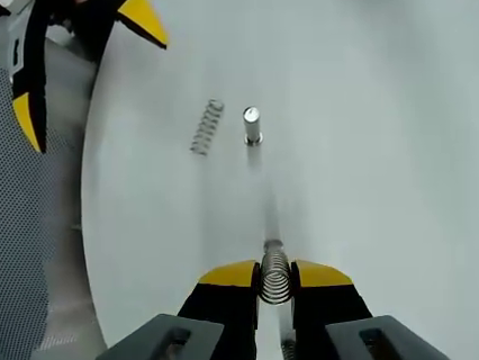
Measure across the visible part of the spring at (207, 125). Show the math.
Actual size ≈ 5.6 cm
Endpoints: (197, 153), (217, 100)
Size in pixels = √((217 - 197)² + (153 - 100)²) = 57 px
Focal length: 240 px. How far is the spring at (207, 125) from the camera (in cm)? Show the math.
Depth = focal length × actual size / size in pixels = 240 × 5.6 / 57 = 23.6 cm
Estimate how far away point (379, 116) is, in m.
0.232
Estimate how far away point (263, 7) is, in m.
0.266
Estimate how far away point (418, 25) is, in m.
0.275
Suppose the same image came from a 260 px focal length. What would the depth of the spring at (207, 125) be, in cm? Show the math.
Depth = focal length × actual size / size in pixels = 260 × 5.6 / 57 = 25.5 cm
